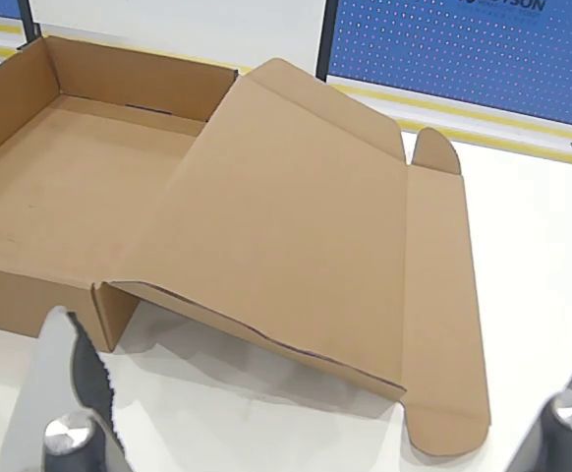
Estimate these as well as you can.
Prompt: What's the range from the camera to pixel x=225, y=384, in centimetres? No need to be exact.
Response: Approximately 31cm.

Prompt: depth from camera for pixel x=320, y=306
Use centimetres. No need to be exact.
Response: Somewhere near 32cm.

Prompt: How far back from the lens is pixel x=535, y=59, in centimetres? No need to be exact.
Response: Maybe 220cm.

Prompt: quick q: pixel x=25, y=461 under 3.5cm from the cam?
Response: nope

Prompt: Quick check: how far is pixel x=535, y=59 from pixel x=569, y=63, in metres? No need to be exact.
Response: Straight line: 0.16m.

